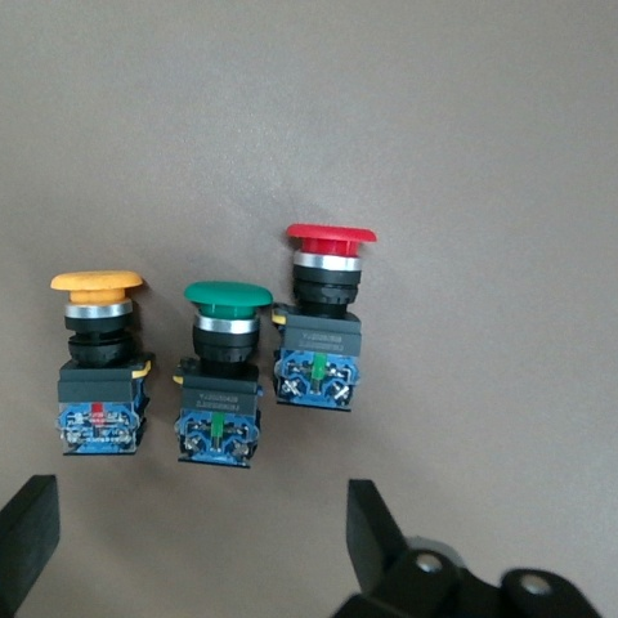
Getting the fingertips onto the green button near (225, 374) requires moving 0.5 cm right, 2.6 cm up and 5.5 cm forward.
